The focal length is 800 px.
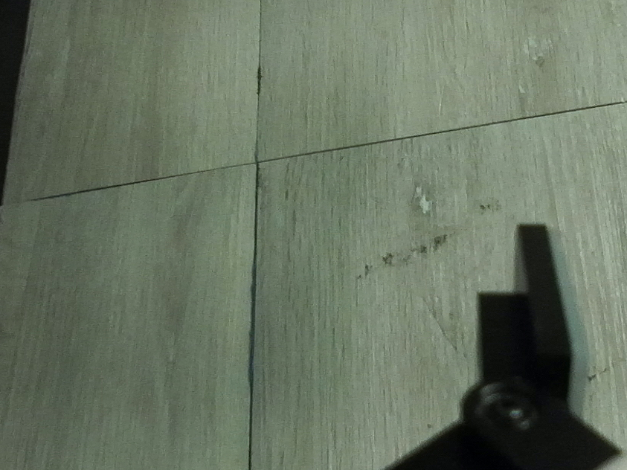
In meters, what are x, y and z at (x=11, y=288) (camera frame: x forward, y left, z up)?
(0.489, 0.166, -0.031)

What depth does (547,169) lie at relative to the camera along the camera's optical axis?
0.402 meters

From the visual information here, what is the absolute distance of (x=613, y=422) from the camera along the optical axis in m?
0.342

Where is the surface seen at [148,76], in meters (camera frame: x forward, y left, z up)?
(0.520, 0.098, 0.097)

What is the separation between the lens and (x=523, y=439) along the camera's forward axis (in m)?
0.097

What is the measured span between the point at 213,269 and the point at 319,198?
0.068 metres

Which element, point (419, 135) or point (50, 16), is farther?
point (50, 16)

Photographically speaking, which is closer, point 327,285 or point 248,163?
point 327,285

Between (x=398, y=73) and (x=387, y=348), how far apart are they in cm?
16.1

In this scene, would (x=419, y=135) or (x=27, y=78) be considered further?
(x=27, y=78)

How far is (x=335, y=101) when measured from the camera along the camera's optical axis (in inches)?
18.30

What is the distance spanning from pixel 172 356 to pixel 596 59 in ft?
0.899

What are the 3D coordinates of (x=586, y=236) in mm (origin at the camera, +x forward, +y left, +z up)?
(381, -134, 0)

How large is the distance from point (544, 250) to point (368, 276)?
28.6 centimetres

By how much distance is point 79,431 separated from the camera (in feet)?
1.429

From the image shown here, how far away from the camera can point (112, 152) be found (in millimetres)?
505

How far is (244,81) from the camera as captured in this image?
0.494m

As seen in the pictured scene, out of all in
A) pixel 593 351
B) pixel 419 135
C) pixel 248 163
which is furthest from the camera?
pixel 248 163

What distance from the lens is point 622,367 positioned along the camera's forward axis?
1.147ft

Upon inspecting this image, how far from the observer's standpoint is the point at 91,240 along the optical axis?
1.584 ft

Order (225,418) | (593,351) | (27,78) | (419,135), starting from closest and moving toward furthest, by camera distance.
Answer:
(593,351) → (225,418) → (419,135) → (27,78)

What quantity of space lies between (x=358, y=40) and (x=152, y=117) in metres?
0.131

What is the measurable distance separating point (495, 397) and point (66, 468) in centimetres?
36.9
